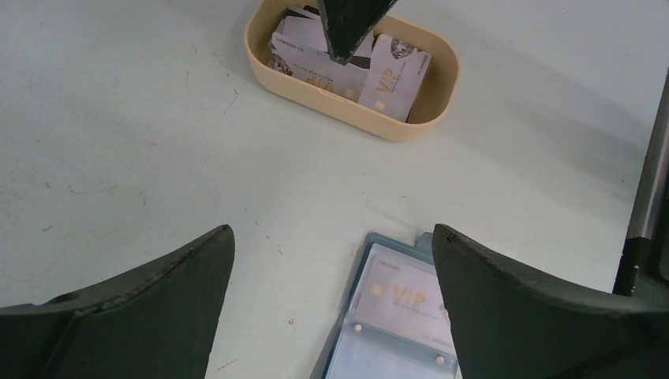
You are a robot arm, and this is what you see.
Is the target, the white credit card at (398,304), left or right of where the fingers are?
Right.

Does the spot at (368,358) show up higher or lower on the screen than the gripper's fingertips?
Lower.

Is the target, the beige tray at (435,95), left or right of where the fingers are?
Right.

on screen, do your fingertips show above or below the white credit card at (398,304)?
Above.

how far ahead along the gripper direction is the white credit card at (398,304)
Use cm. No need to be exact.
2 centimetres.

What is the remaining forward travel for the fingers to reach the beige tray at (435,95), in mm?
187 millimetres.

